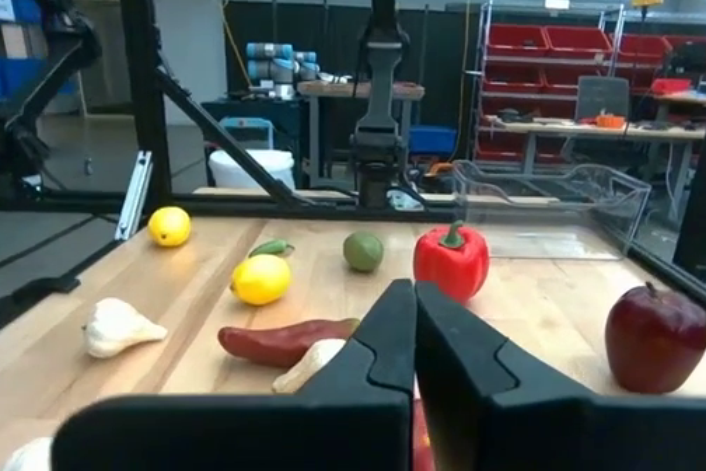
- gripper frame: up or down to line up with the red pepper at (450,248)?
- down
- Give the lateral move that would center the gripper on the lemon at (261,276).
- left 12.9 centimeters
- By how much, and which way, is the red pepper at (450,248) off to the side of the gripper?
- right 6.7 centimeters
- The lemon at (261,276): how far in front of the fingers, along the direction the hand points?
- roughly 32.2 centimeters
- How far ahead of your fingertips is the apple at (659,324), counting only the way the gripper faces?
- roughly 19.9 centimeters
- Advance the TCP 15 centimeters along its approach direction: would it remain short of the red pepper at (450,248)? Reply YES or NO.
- YES
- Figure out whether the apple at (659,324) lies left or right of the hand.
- right
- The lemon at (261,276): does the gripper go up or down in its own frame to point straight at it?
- down
